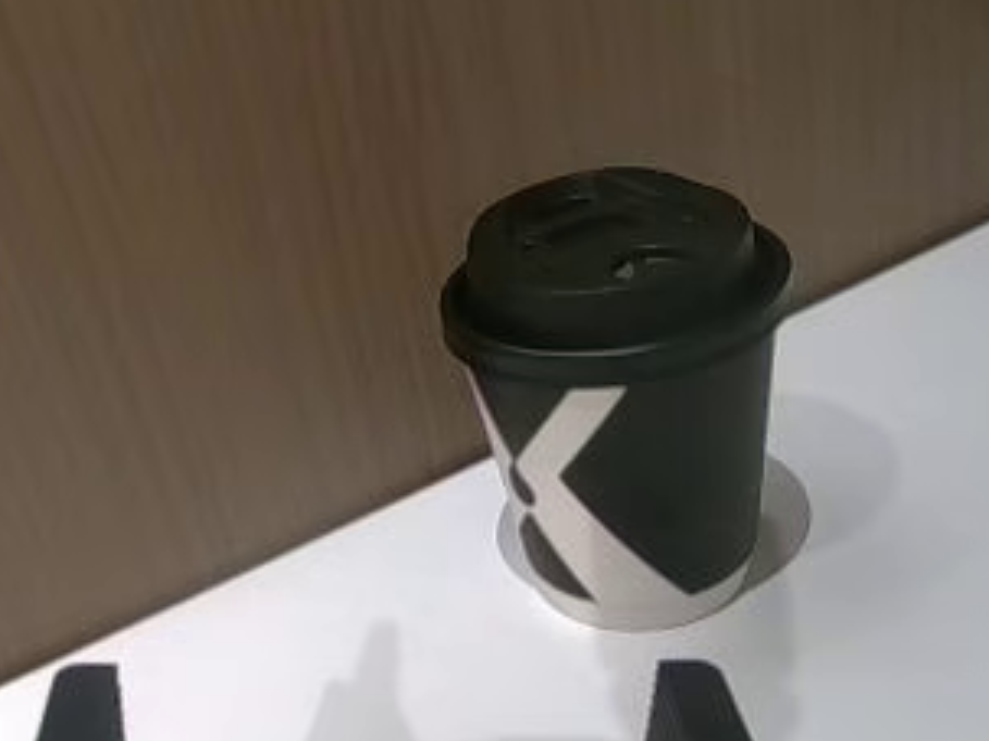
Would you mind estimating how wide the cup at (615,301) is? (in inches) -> Approximately 2.9 in.
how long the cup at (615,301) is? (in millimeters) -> around 122 mm
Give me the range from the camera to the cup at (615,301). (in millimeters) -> I'd say 296 mm.
